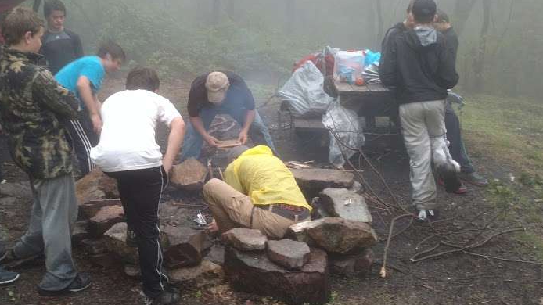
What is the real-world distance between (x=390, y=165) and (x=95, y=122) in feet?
13.1

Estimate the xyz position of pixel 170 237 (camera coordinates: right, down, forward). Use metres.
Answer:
(-0.77, 0.64, 3.80)

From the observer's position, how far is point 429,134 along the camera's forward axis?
5.41 metres

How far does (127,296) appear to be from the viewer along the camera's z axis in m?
3.66

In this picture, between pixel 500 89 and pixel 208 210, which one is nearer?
pixel 208 210

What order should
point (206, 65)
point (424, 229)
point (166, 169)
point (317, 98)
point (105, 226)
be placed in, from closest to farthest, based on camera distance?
1. point (166, 169)
2. point (105, 226)
3. point (424, 229)
4. point (317, 98)
5. point (206, 65)

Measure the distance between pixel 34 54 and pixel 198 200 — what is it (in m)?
2.60

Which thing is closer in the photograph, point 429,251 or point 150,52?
point 429,251

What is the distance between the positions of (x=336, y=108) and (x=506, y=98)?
9.27 metres

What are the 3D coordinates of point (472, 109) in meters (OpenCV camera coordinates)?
(4.62, -1.01, 12.08)

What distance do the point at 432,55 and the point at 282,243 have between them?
2.71 metres

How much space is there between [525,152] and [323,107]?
3.22 metres

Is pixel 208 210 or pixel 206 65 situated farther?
pixel 206 65

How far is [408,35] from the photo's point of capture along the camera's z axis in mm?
5302

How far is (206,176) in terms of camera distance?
572 centimetres

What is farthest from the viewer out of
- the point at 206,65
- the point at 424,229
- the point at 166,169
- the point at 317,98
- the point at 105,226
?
the point at 206,65

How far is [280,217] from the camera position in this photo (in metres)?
4.02

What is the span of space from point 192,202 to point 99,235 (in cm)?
142

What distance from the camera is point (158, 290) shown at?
11.3 ft

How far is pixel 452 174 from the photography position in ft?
17.5

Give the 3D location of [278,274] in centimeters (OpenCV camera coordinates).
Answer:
(5, 85, 357)

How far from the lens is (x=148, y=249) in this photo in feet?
11.0

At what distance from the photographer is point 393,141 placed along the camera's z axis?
726 cm
